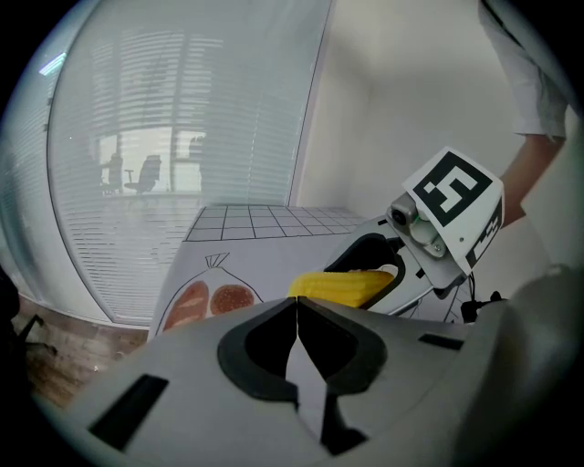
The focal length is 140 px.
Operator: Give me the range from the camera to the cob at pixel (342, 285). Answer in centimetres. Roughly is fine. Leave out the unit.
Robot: 13
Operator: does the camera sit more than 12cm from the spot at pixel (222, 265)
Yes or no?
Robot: yes
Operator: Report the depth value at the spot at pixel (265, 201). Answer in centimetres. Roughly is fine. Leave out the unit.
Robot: 49
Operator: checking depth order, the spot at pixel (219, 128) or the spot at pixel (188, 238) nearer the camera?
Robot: spot at pixel (188, 238)
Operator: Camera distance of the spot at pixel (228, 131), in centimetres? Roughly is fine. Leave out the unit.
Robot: 34
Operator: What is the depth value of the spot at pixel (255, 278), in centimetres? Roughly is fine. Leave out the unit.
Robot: 18
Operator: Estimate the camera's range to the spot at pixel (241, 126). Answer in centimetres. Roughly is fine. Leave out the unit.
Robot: 35
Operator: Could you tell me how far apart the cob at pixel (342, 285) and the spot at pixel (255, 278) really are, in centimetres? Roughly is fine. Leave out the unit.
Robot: 12
